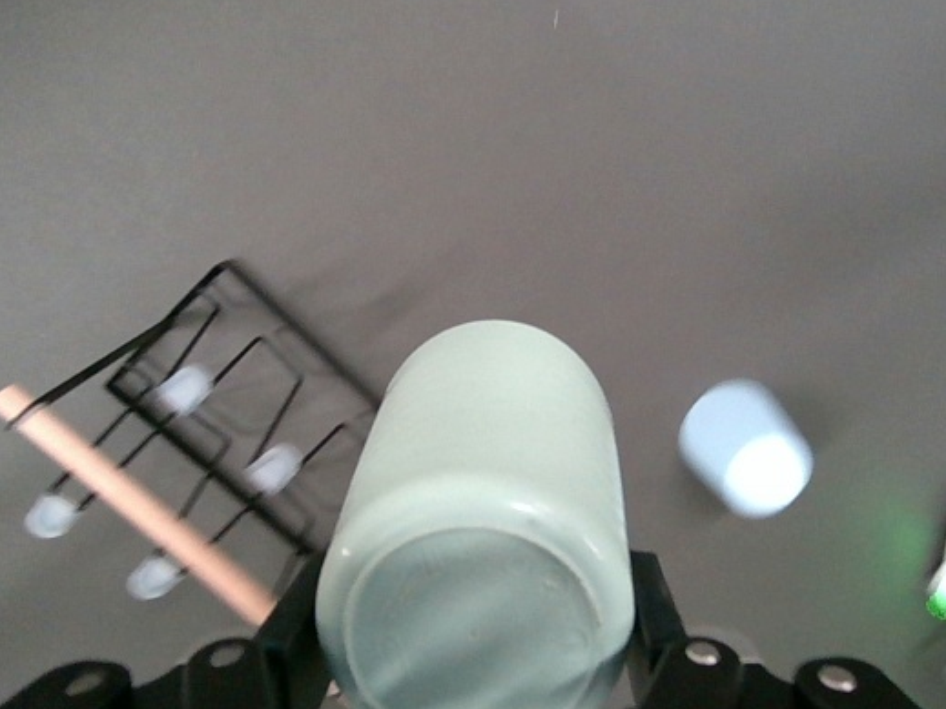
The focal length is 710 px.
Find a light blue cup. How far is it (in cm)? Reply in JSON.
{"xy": [744, 447], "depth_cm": 47.6}
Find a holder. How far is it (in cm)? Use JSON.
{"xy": [237, 400], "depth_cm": 52.7}
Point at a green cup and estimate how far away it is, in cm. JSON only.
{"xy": [474, 529], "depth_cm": 11.7}
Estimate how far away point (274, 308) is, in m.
0.507
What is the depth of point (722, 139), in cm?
49.8
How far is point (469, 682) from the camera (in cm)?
12.4
